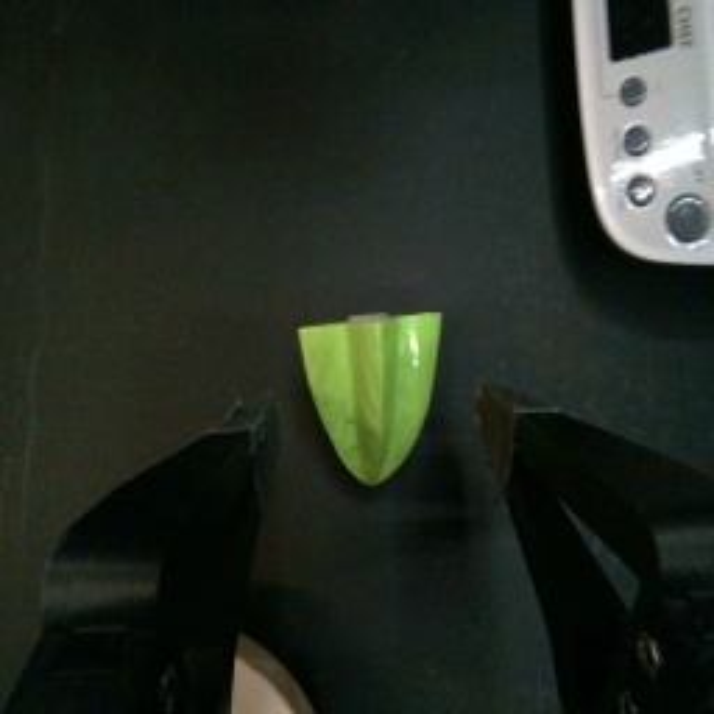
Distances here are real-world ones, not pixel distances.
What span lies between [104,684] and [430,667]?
0.131 m

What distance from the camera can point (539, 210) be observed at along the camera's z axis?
0.192 metres

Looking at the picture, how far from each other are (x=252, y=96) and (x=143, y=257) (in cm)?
7.5

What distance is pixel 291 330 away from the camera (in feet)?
0.607

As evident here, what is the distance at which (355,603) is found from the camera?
0.170 metres

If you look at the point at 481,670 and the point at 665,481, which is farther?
the point at 481,670

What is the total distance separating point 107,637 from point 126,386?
12.9cm

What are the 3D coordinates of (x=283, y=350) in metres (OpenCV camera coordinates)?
(-0.032, -0.001, 0.183)

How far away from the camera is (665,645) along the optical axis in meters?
0.070

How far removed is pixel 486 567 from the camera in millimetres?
170

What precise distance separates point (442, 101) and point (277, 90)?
0.252 feet

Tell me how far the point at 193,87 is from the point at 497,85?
143 mm

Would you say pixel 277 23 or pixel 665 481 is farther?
pixel 277 23

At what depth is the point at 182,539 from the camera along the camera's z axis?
0.078m

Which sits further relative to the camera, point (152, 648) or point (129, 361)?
point (129, 361)

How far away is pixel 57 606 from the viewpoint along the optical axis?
0.070 m

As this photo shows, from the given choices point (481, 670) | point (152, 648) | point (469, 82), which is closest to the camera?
point (152, 648)

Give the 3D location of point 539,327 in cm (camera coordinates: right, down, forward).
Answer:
(7.6, -0.9, 18.3)

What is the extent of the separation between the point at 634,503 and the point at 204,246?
17.2 centimetres

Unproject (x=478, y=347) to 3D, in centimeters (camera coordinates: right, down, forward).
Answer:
(5.0, -0.2, 18.3)

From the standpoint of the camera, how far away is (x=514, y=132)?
19.8cm

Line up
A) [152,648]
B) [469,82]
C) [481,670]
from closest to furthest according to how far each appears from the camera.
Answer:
1. [152,648]
2. [481,670]
3. [469,82]

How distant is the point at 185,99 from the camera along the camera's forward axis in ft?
0.672
